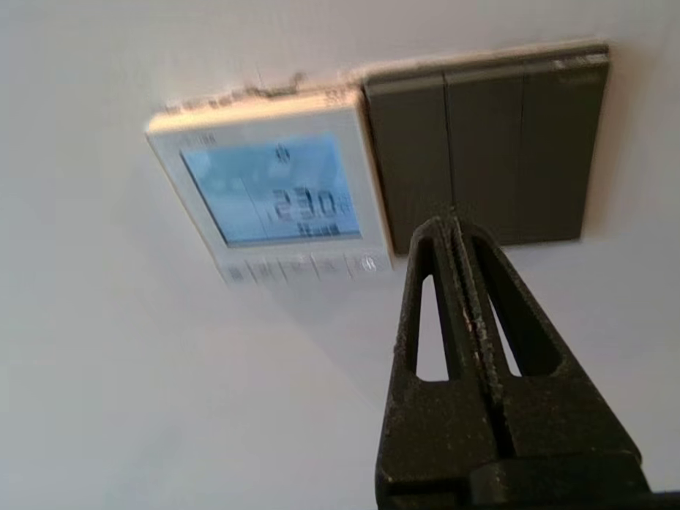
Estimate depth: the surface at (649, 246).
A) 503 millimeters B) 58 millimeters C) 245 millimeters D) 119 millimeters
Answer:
C
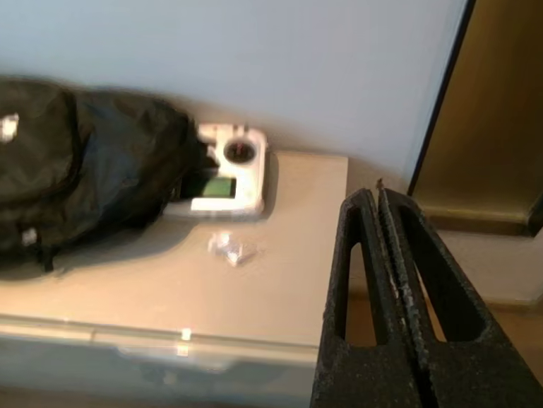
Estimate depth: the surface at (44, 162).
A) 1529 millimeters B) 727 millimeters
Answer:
B
